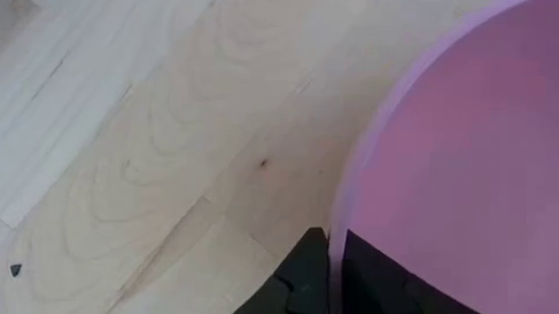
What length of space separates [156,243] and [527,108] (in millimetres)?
147

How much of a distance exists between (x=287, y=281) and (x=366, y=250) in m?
0.025

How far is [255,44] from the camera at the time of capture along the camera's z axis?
15.4 centimetres

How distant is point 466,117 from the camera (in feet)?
0.400

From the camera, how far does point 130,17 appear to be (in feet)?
0.493

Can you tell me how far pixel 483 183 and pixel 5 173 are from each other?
0.183m

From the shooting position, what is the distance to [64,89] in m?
0.149

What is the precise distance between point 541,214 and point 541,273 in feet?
0.072

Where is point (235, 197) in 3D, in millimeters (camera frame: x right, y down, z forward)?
(-18, 17, 154)

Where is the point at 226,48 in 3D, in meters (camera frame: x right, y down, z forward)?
(-0.021, -0.044, 0.153)

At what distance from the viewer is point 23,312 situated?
0.491ft

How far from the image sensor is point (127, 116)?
0.151m

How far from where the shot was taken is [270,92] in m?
0.154

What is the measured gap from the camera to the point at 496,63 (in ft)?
0.366

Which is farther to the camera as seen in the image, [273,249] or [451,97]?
[273,249]

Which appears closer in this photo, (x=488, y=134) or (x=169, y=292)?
(x=488, y=134)

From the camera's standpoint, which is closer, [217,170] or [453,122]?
[453,122]

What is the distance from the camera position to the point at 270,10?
15.4 centimetres

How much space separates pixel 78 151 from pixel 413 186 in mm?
129

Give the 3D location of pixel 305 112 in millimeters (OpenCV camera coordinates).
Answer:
(11, -18, 156)

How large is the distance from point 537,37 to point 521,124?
31 millimetres
